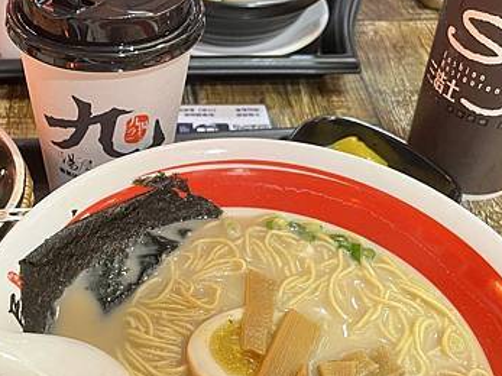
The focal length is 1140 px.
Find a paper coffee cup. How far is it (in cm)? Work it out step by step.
Location: (101, 113)
Opposite edges: (36, 127), (181, 96)
Apparent size = sqrt((181 - 36)^2 + (127 - 96)^2) = 148 px
Actual size: about 7.2 cm
Distance from the camera = focal length * actual size / apparent size = 1140 * 7.2 / 148 = 55.5 cm
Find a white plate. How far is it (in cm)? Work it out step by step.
Location: (278, 39)
Opposite edges: (193, 55), (327, 20)
Apparent size = sqrt((327 - 193)^2 + (55 - 20)^2) = 138 px
Actual size: about 8.8 cm
Distance from the camera = focal length * actual size / apparent size = 1140 * 8.8 / 138 = 72.7 cm
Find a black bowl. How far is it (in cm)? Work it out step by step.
Location: (381, 146)
Opposite edges: (305, 122), (462, 193)
Apparent size = sqrt((462 - 305)^2 + (193 - 122)^2) = 172 px
Actual size: about 9.1 cm
Distance from the camera = focal length * actual size / apparent size = 1140 * 9.1 / 172 = 60.3 cm
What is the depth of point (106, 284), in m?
0.530
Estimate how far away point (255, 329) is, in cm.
49.8
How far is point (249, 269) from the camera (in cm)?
53.6
